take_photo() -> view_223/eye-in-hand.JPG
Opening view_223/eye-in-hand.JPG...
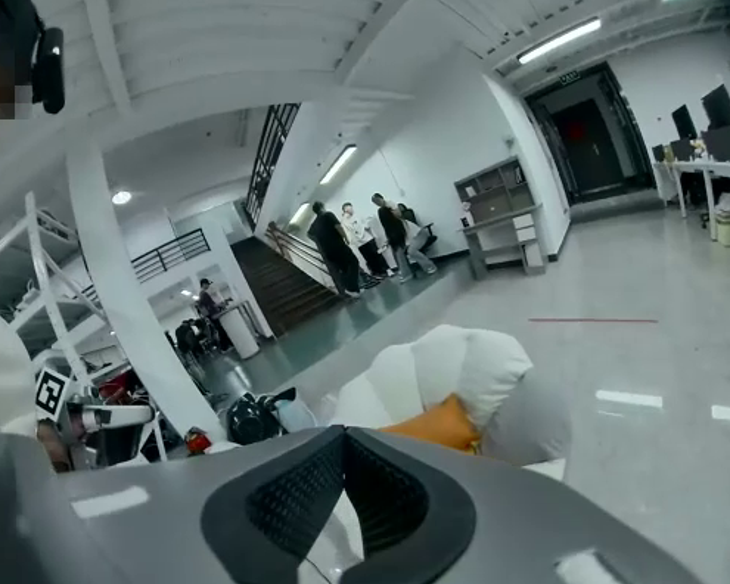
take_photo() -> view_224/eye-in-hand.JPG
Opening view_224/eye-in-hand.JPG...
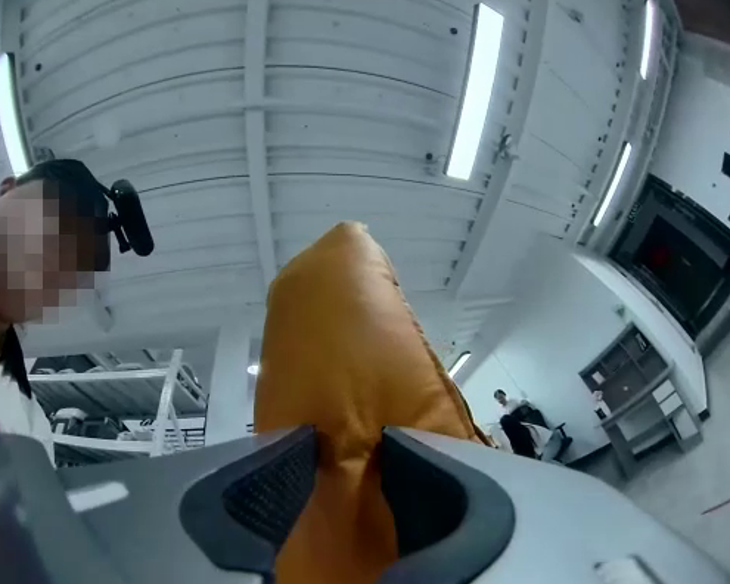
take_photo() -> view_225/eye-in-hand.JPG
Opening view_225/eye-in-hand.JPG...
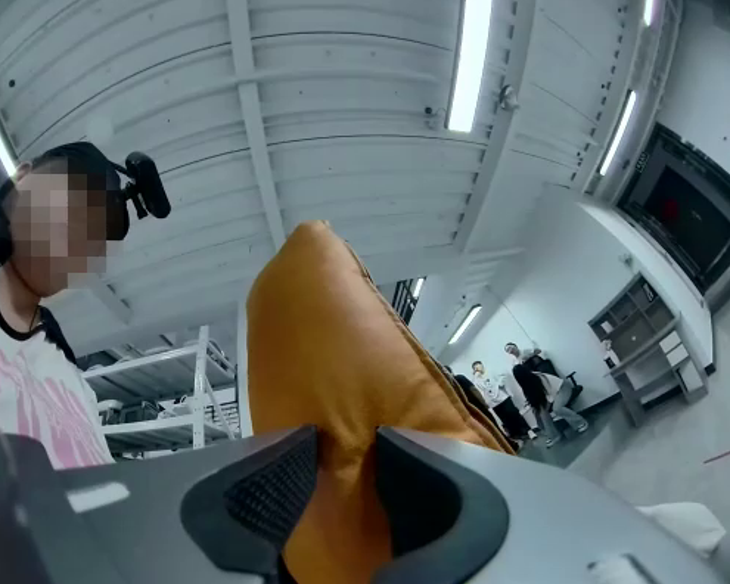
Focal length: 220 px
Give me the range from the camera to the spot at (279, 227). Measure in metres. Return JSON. {"answer_m": 1.65}
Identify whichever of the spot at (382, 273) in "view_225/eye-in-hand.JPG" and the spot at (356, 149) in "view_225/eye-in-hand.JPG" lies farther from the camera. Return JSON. {"answer": "spot at (382, 273) in \"view_225/eye-in-hand.JPG\""}
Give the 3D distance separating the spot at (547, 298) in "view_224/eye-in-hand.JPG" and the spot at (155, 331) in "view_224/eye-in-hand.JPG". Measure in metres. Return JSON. {"answer_m": 4.49}
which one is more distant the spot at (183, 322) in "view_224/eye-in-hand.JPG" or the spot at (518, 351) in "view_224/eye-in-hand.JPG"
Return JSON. {"answer": "spot at (518, 351) in \"view_224/eye-in-hand.JPG\""}
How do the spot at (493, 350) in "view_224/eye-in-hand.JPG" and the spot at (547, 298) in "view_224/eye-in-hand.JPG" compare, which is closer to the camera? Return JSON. {"answer": "spot at (547, 298) in \"view_224/eye-in-hand.JPG\""}
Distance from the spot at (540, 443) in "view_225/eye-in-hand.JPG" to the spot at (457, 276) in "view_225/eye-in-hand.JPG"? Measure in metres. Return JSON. {"answer_m": 2.65}
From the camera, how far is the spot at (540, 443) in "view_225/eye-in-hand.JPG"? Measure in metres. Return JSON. {"answer_m": 2.22}
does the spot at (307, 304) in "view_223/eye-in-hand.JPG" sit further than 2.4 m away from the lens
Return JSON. {"answer": true}
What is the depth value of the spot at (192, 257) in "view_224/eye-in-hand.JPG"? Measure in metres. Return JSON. {"answer_m": 1.60}
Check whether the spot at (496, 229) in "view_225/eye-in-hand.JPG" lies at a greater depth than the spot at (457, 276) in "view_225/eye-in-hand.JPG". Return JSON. {"answer": false}
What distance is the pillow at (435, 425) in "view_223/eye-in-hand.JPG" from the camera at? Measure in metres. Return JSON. {"answer_m": 0.63}
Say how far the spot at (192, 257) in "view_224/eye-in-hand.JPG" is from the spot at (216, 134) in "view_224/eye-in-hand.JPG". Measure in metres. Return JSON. {"answer_m": 1.00}
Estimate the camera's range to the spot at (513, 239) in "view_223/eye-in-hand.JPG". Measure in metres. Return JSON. {"answer_m": 2.51}
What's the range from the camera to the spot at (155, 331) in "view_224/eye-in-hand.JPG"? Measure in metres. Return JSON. {"answer_m": 1.58}
